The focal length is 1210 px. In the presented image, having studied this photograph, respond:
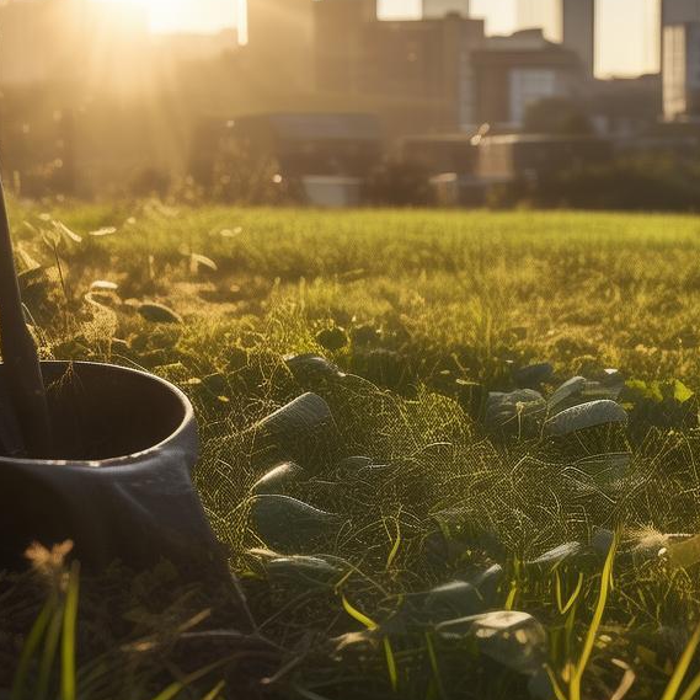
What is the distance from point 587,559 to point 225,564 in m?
0.64

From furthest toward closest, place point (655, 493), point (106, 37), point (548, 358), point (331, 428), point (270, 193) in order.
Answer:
point (106, 37) > point (270, 193) > point (548, 358) > point (331, 428) > point (655, 493)

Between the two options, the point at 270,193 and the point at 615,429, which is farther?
the point at 270,193

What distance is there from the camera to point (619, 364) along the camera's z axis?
3789 mm

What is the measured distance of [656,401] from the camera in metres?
3.10

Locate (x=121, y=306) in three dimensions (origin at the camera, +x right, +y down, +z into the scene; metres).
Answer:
(-0.86, -0.16, 4.59)

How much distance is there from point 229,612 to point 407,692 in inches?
12.1

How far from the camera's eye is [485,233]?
9.03 metres

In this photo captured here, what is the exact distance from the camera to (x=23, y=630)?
173 cm

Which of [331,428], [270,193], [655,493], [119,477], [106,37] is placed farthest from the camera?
[106,37]

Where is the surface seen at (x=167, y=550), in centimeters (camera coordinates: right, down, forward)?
(-27, 30, 184)

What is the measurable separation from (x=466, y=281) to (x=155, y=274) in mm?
1519

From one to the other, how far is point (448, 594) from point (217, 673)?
347mm

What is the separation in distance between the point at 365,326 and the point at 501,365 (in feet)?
2.12

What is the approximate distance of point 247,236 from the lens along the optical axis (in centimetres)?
773

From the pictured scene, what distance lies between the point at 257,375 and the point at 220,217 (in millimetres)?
6232

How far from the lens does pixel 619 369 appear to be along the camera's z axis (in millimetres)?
3528

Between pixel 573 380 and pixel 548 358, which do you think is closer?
pixel 573 380

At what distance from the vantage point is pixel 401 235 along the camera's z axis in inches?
335

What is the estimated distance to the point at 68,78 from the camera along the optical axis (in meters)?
38.8

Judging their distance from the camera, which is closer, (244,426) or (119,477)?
(119,477)

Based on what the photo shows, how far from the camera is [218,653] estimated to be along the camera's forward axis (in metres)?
1.69

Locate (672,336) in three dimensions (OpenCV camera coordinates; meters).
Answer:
(1.18, -0.05, 4.36)
